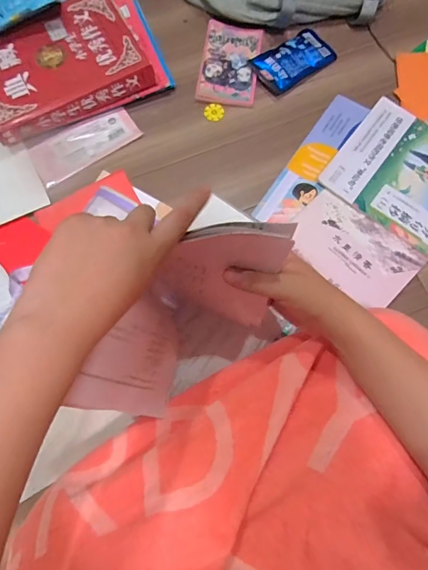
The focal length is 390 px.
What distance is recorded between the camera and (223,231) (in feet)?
0.99

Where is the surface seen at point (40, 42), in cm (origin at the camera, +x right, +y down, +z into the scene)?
(-27.3, -38.2, 61.6)

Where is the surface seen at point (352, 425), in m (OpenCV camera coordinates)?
(0.128, 0.130, 0.361)

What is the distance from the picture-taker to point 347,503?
35.2 cm

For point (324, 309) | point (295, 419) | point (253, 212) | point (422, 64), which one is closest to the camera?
point (324, 309)

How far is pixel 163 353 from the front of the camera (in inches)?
16.50

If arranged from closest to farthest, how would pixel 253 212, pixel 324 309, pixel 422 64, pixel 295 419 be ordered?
1. pixel 324 309
2. pixel 295 419
3. pixel 253 212
4. pixel 422 64

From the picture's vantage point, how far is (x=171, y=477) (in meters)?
0.39

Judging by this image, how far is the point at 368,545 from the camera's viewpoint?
33.7cm

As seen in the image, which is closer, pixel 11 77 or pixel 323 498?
pixel 323 498

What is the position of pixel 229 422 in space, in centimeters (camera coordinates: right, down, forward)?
(1.6, 14.2, 40.5)

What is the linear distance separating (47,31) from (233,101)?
31.6 cm

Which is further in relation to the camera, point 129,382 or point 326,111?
point 326,111

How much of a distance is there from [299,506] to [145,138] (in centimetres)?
53.5

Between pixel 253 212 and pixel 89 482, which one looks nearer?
pixel 89 482

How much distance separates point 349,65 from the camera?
0.64 m

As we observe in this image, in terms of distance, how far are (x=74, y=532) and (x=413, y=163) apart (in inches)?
24.88

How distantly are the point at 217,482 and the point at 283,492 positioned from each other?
6.5 cm

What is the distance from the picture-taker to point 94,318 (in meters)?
0.25

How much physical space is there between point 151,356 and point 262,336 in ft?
0.48

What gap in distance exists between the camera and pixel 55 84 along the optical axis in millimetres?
594

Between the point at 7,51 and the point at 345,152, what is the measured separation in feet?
1.79

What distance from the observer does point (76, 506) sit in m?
0.38
